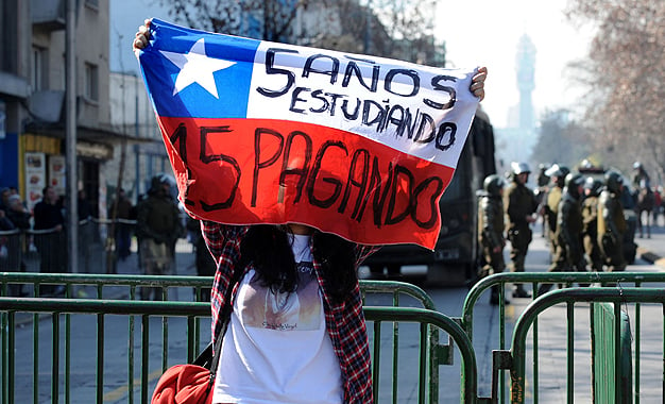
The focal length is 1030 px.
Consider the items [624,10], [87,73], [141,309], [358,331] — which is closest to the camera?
[358,331]

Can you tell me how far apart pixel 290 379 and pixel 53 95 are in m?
21.3

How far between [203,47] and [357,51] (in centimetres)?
3115

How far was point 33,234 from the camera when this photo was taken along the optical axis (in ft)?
49.5

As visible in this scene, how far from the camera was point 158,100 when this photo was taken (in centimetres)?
367

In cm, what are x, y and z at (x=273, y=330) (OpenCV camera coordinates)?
(-19, 41, 331)

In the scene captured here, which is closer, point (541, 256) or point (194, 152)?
point (194, 152)

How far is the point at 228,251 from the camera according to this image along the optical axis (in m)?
3.50

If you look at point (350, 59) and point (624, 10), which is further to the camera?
point (624, 10)

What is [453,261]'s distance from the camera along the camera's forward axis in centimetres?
1702

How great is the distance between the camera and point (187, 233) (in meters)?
27.5

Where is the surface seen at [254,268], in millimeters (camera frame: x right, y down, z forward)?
(-256, 218, 3391)

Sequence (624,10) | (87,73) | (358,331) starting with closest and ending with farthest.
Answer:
1. (358,331)
2. (87,73)
3. (624,10)

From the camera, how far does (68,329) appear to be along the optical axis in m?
5.18

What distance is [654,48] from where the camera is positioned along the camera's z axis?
36031mm

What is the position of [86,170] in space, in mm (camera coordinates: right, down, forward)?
(-6956, -886, 29266)

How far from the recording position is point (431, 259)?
1688 cm

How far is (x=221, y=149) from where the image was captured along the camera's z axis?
3615mm

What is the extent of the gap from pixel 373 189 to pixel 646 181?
36720mm

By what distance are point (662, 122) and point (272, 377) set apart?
43733mm

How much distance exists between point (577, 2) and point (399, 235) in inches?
1307

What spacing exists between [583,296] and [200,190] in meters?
1.83

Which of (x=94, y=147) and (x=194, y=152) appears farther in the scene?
(x=94, y=147)
